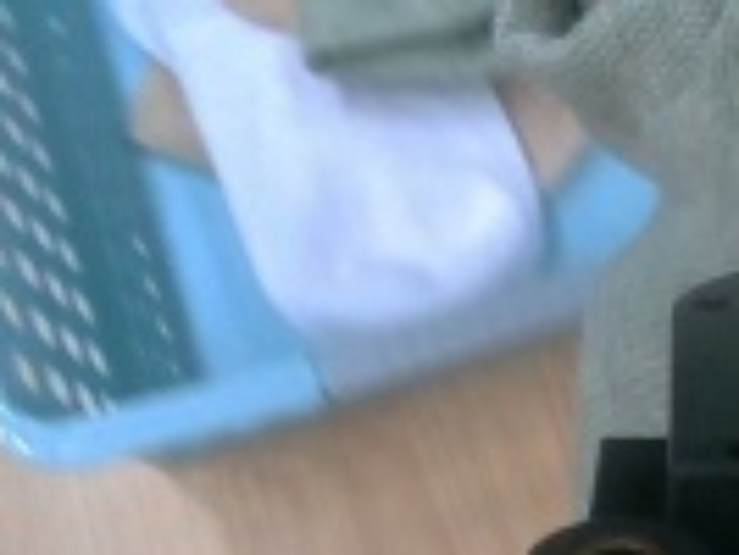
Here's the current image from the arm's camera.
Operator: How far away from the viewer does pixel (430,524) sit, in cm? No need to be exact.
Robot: 33 centimetres.
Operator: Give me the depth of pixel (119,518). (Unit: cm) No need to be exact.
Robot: 34 centimetres.
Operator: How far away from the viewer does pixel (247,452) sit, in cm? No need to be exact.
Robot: 35 centimetres.
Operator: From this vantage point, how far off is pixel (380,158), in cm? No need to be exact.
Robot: 34 centimetres.
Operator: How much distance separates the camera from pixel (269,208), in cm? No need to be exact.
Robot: 34 centimetres.
